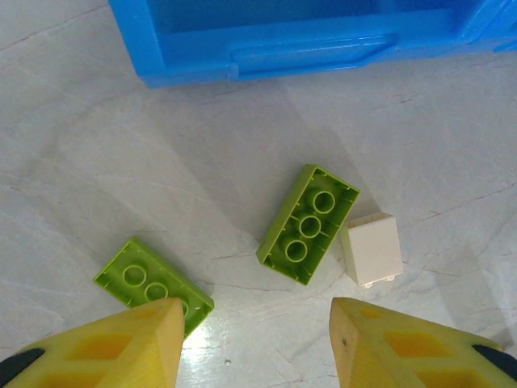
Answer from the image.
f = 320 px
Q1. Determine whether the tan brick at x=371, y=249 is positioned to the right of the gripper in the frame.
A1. Yes

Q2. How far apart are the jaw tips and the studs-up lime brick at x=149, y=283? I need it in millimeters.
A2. 107 millimeters in a straight line.

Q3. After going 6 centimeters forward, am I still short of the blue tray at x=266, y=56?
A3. Yes

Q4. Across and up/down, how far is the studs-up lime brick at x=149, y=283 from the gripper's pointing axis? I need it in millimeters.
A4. It's 60 millimeters left and 52 millimeters down in the gripper's frame.

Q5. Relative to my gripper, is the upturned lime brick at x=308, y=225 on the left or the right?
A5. Confirmed: right.

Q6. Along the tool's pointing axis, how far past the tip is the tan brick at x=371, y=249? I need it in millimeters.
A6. 92 millimeters more.

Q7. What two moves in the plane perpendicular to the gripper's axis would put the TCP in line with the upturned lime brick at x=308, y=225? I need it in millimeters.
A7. The alignment correction needed for the upturned lime brick at x=308, y=225 in the tool frame is 32 millimeters right and 26 millimeters down.

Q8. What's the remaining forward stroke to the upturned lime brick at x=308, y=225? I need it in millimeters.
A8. Approx. 92 millimeters.

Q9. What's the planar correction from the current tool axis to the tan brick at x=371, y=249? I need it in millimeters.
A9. To line the gripper up with the tan brick at x=371, y=249 in its own frame, it should move 72 millimeters right and 43 millimeters down.

